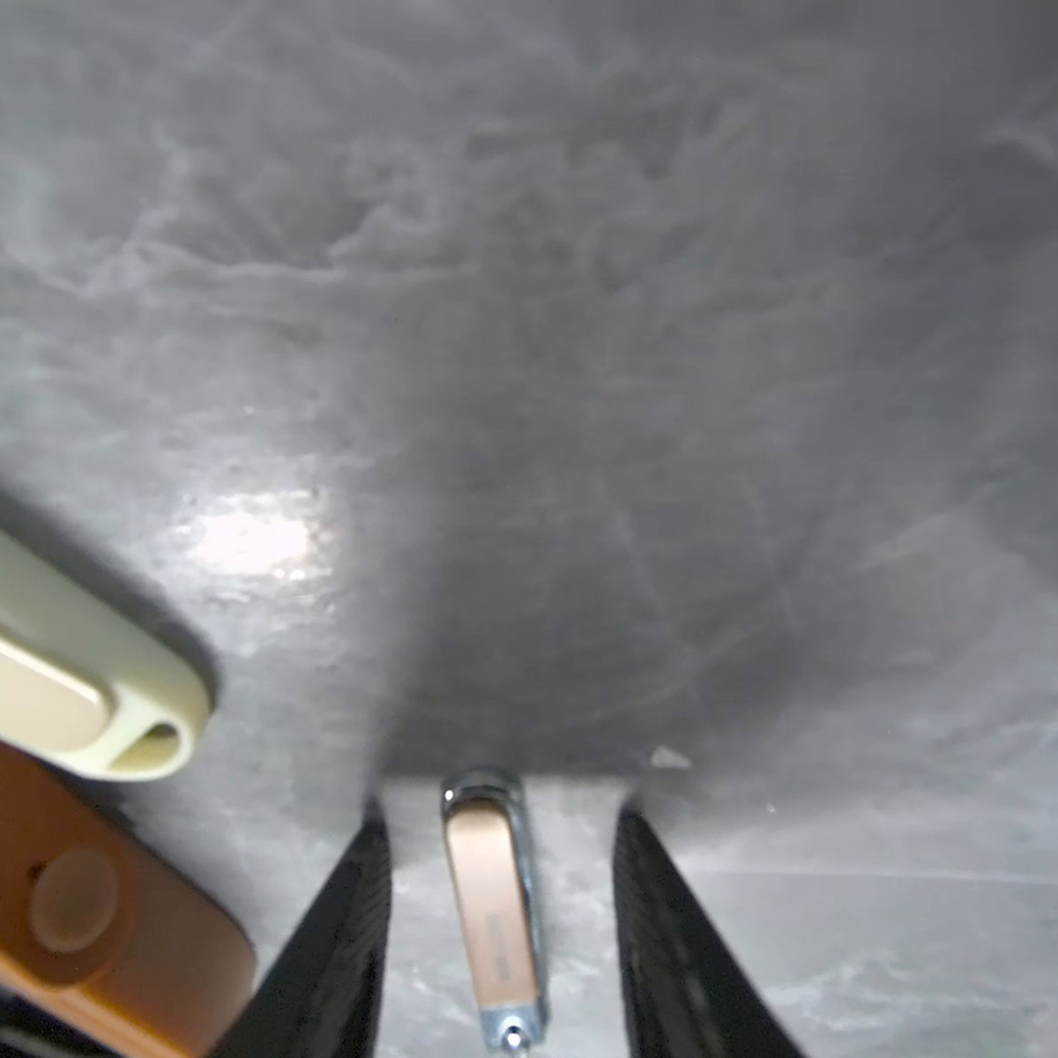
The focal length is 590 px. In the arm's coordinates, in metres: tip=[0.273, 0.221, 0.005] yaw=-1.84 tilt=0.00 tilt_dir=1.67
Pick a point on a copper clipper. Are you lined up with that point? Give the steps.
Copper clipper: pixel (493, 901)
Going straight down, the gripper lands at: (472, 860)
Offset right in the image ~ 0.004 m
Offset up in the image ~ -0.002 m
Image right, in the arm's axes = (cos(yaw), sin(yaw)) = (cos(-1.84), sin(-1.84)) = (-0.266, -0.964)
Image up, in the arm's axes = (-sin(yaw), cos(yaw)) = (0.964, -0.266)
Move = offset right * image right + offset up * image up = 0.004 * (-0.266, -0.964) + (-0.002) * (0.964, -0.266) = (-0.003, -0.003) m
New position = tip + move = (0.273, 0.221) + (-0.003, -0.003) = (0.270, 0.218) m
Distance to move = sqrt((-0.003)**2 + (-0.003)**2) = 0.004 m
Lined up (within 0.02 m)? 0.004 < 0.02, so yes
